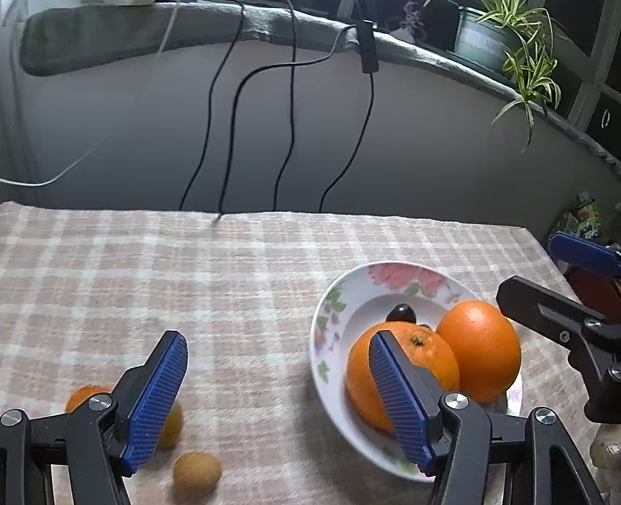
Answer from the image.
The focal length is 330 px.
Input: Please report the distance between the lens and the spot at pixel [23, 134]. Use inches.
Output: approximately 12 in
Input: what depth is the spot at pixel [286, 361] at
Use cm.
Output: approximately 22 cm
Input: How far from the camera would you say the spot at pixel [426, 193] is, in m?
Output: approximately 0.54 m
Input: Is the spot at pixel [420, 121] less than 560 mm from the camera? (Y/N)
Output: Y
